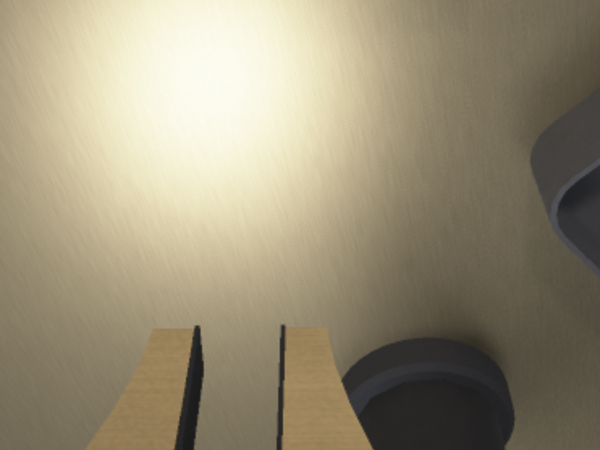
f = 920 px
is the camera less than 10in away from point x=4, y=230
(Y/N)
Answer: N
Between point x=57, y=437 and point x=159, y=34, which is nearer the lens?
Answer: Point x=159, y=34
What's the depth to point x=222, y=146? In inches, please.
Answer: Around 15in
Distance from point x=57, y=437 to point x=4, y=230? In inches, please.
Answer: Around 5in
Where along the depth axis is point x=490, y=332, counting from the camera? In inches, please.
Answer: Around 18in
